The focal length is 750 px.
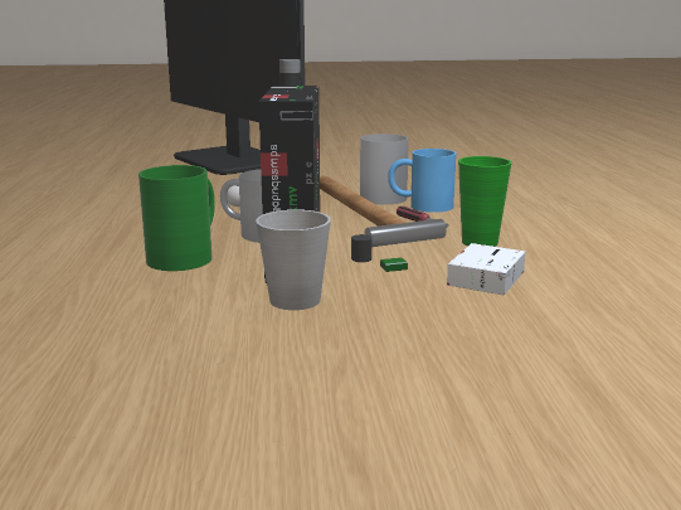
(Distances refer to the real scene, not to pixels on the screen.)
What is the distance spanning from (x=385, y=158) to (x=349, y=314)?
1.466ft

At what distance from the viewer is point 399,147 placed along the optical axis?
46.23 inches

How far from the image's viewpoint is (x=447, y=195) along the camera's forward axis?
1.15 metres

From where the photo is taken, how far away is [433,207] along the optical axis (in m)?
1.15

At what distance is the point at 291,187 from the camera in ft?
2.73

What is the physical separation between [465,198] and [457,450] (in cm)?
48.4

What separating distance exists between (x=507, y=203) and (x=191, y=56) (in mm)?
761

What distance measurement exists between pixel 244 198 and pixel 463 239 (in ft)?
0.98

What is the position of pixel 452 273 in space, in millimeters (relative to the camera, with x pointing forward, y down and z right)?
(855, 21, 127)

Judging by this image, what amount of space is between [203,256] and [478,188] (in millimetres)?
358

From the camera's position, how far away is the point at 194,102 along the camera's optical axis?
1.60 m

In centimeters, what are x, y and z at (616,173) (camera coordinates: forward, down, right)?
(140.8, -15.3, 51.4)

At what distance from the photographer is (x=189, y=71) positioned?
1.59 metres

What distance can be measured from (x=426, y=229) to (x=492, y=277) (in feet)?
0.62

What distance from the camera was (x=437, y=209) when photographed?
45.41 inches

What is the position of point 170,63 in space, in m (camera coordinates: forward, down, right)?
(1.655, -0.427, -0.379)

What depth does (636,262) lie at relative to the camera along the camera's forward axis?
938 millimetres

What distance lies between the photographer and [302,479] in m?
0.52
